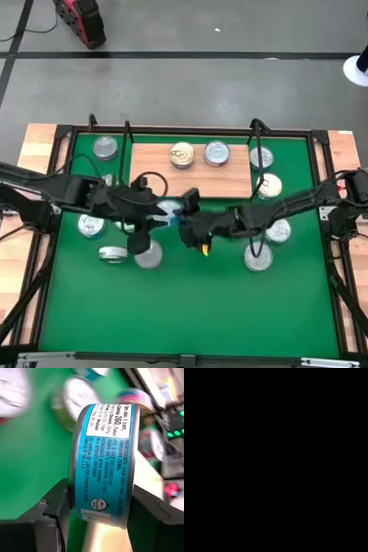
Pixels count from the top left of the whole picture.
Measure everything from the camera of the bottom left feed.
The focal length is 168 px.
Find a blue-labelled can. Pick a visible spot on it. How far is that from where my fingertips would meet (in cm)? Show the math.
Where the fingertips would meet: pixel (93, 487), depth ≈ 10.9 cm
Blue-labelled can: pixel (104, 455), depth ≈ 8.4 cm
Ahead = object depth - fingertip depth = 8.4 - 10.9 = -2.5 cm
Right of the fingertips ≈ 0.3 cm
Down from the fingertips ≈ -2.1 cm
Distance = √(ahead² + right² + down²) = √((-2.5)² + 0.3² + (-2.1)²) = 3.3 cm
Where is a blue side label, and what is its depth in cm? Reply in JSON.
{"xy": [106, 496], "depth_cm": 8.7}
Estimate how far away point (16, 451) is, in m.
0.198
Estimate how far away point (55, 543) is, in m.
0.063
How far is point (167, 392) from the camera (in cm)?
305.1
